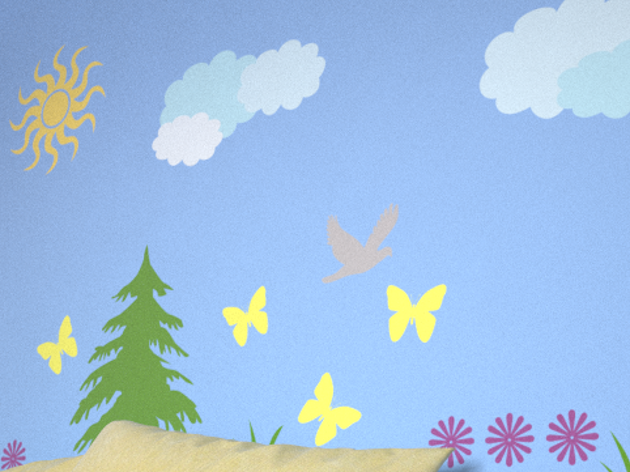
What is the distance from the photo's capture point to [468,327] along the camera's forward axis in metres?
1.71

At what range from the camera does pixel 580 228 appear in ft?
5.36

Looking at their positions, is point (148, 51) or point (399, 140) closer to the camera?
point (399, 140)

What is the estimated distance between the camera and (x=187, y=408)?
2031 mm

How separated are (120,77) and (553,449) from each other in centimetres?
125

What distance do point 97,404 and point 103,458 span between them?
0.50 m

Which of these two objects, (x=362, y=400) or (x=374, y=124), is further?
(x=374, y=124)

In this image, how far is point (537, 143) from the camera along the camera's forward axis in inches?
67.4

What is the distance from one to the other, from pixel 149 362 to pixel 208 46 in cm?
61

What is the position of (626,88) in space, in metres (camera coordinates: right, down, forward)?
(0.44, -0.21, 1.64)

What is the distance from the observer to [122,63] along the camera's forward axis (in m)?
2.39

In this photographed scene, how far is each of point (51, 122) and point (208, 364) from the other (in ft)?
2.49

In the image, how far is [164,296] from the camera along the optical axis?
2.14 metres

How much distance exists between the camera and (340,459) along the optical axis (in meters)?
1.54

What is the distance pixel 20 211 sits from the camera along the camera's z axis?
2.49 meters

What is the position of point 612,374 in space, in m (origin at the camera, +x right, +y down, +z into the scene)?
(0.40, 0.19, 1.55)

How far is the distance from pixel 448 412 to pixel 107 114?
1053 mm

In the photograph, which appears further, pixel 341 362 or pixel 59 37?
pixel 59 37

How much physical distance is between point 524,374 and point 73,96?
1.26 m

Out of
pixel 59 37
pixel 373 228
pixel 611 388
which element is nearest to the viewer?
pixel 611 388

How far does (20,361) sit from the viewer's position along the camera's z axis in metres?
2.36

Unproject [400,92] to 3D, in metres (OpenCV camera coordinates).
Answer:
(0.14, -0.23, 1.90)

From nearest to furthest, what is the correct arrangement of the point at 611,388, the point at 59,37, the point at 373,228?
the point at 611,388 < the point at 373,228 < the point at 59,37
